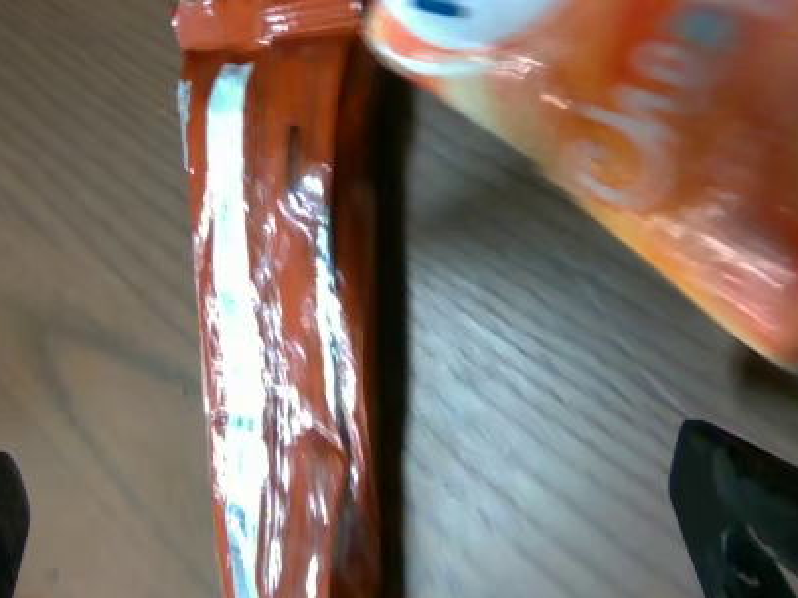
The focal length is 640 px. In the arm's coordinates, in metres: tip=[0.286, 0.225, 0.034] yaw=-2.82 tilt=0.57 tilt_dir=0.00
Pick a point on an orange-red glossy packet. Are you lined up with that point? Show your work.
Orange-red glossy packet: pixel (279, 64)
Spot straight below the gripper: (449, 377)
Offset right in the image ≈ -0.032 m
Offset up in the image ≈ 0.062 m
Image right, in the arm's axes = (cos(yaw), sin(yaw)) = (cos(-2.82), sin(-2.82)) = (-0.949, -0.316)
Image up, in the arm's axes = (-sin(yaw), cos(yaw)) = (0.316, -0.949)
Move = offset right × image right + offset up × image up = -0.032 × (-0.949, -0.316) + 0.062 × (0.316, -0.949) = (0.050, -0.049) m
Goal = tip + move = (0.286, 0.225) + (0.050, -0.049) = (0.336, 0.176) m
Distance to move = √(0.050² + (-0.049)²) = 0.070 m
Lined up (within 0.02 m)? 0.070 ≥ 0.02, so no
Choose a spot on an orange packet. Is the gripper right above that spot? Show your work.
Orange packet: pixel (708, 52)
Spot straight below the gripper: (449, 377)
Offset right in the image ≈ 0.040 m
Offset up in the image ≈ 0.061 m
Image right, in the arm's axes = (cos(yaw), sin(yaw)) = (cos(-2.82), sin(-2.82)) = (-0.949, -0.316)
Image up, in the arm's axes = (-sin(yaw), cos(yaw)) = (0.316, -0.949)
Move = offset right × image right + offset up × image up = 0.040 × (-0.949, -0.316) + 0.061 × (0.316, -0.949) = (-0.019, -0.071) m
Goal = tip + move = (0.286, 0.225) + (-0.019, -0.071) = (0.267, 0.154) m
Distance to move = √((-0.019)² + (-0.071)²) = 0.073 m
Lined up (within 0.02 m)? 0.073 ≥ 0.02, so no
